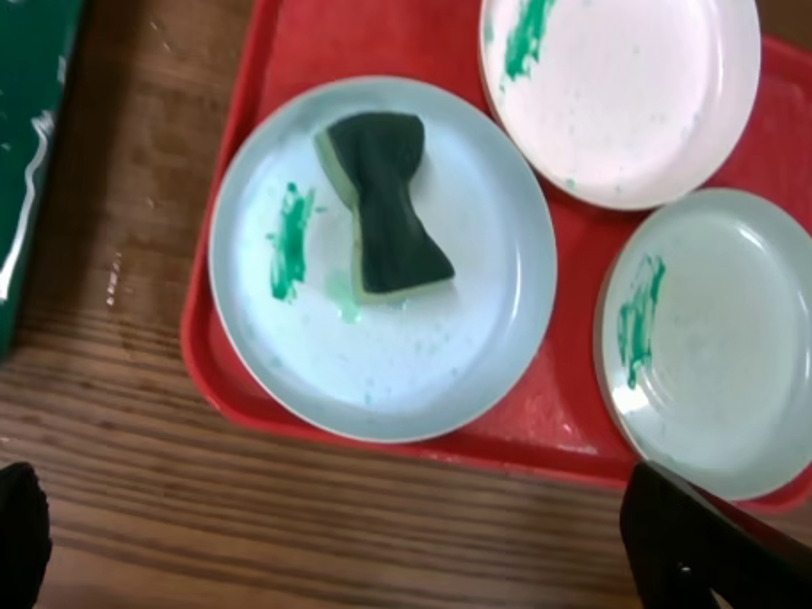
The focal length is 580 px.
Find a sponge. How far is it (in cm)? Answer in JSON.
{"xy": [387, 200], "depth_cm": 27.8}
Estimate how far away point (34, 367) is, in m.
0.268
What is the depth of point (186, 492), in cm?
28.1
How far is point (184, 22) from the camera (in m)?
0.294
